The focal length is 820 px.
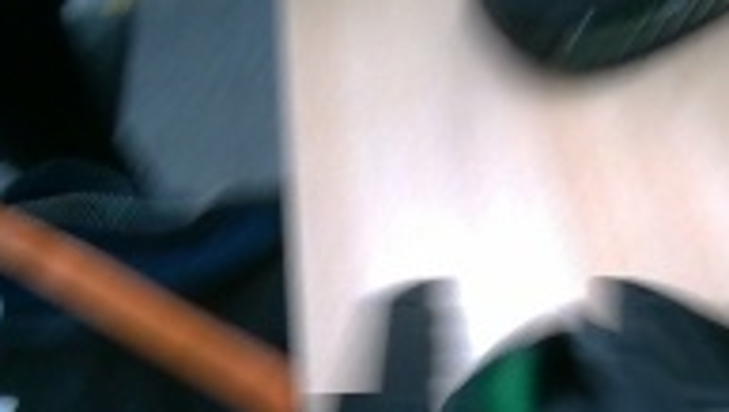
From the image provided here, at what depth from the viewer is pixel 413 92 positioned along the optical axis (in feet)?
0.915

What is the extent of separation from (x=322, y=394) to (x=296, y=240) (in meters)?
0.056

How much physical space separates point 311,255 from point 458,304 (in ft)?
0.175

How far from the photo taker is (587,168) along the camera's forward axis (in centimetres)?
23.4

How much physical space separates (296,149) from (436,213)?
0.063 meters

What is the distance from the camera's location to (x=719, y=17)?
244 millimetres

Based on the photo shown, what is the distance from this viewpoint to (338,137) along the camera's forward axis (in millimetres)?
281

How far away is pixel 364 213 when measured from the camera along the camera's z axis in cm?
25.8

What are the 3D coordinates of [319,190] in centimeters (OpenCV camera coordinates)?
(-1.4, -0.4, 27.1)

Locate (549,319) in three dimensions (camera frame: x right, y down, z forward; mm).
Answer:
(49, 30, 211)

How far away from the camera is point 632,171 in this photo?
0.745 feet

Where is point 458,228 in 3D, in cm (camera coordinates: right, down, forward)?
(2.8, 0.7, 24.0)

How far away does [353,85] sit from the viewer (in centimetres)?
29.3

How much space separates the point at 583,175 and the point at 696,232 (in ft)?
0.123

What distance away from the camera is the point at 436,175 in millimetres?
255

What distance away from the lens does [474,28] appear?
284 millimetres
